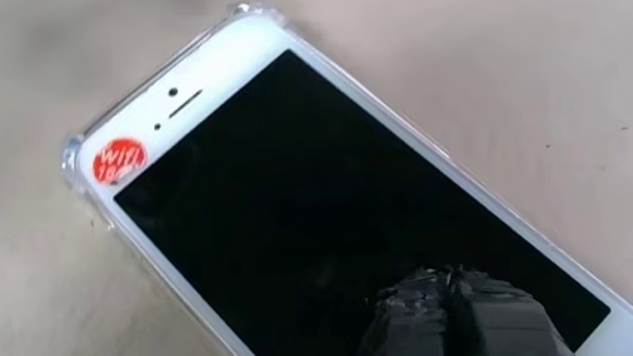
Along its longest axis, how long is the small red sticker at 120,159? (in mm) approximately 12 millimeters
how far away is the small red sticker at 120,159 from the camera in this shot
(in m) approximately 0.121 meters
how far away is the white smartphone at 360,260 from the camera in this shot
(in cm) approximately 11.2 centimeters
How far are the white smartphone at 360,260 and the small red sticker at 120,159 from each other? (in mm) approximately 56 millimeters
